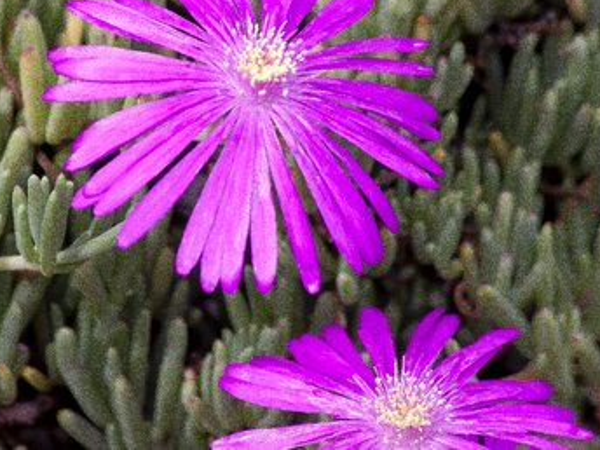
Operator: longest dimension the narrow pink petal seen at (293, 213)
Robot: 20mm
